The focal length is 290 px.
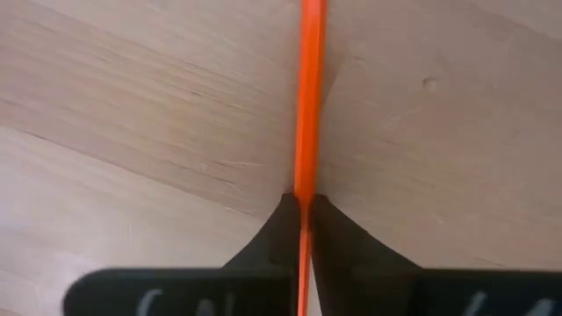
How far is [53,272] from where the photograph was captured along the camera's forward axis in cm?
11.1

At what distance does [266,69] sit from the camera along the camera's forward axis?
8.6 cm

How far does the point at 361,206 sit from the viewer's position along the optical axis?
97mm

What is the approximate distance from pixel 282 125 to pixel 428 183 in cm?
5.2

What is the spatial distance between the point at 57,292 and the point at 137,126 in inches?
3.17

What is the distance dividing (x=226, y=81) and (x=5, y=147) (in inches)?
3.17

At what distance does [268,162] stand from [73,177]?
69mm

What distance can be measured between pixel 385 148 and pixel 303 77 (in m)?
0.04

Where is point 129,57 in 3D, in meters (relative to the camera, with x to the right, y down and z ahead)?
(-0.047, -0.031, 0.087)

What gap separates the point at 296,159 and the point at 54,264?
0.339ft

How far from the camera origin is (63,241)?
107mm

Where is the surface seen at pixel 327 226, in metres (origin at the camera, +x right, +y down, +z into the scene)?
(0.012, 0.018, 0.075)

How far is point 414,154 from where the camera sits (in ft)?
0.30

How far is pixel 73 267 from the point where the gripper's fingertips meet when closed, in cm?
9.5

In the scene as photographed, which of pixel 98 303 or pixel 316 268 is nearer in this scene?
pixel 98 303

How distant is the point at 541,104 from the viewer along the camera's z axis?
0.08 metres

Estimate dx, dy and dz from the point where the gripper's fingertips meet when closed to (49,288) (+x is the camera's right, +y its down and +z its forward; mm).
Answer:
(-104, 34, 4)

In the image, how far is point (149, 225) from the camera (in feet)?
0.34

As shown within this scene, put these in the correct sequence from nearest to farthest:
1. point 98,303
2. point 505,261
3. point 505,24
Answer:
point 98,303, point 505,24, point 505,261

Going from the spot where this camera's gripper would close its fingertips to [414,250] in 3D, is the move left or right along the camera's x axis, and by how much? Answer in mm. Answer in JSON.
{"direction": "right", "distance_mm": 37}

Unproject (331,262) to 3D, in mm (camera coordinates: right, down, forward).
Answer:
(12, 26, 70)

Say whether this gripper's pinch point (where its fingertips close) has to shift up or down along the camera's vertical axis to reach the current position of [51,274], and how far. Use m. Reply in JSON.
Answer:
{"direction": "down", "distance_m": 0.028}

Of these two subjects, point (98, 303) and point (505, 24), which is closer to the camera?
point (98, 303)

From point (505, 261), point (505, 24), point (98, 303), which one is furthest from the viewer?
point (505, 261)

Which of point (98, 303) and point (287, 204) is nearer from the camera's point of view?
point (98, 303)

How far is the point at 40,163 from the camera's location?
98 millimetres

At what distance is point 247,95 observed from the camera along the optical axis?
0.09 metres
